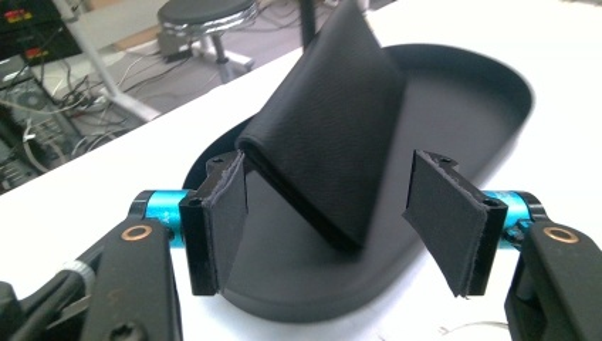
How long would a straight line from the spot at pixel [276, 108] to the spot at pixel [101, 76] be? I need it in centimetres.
161.4

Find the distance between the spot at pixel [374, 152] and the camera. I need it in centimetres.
22.0

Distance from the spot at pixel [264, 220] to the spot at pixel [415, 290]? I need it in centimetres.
10.3

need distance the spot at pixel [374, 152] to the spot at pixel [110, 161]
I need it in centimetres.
23.3

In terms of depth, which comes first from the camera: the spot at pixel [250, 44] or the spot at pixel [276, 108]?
spot at pixel [276, 108]

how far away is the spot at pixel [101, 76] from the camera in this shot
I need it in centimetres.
142.6

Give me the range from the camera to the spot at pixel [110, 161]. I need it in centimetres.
27.8

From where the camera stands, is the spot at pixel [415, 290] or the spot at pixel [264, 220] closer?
spot at pixel [415, 290]

